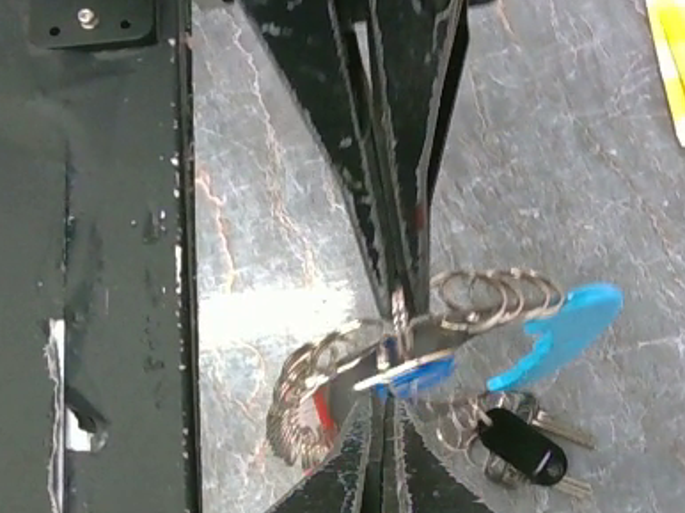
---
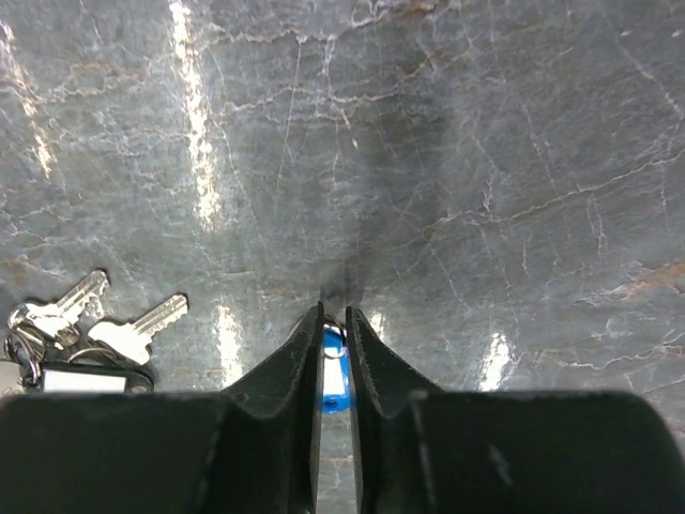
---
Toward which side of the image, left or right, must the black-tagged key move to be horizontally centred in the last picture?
right
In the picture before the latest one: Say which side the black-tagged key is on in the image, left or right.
right
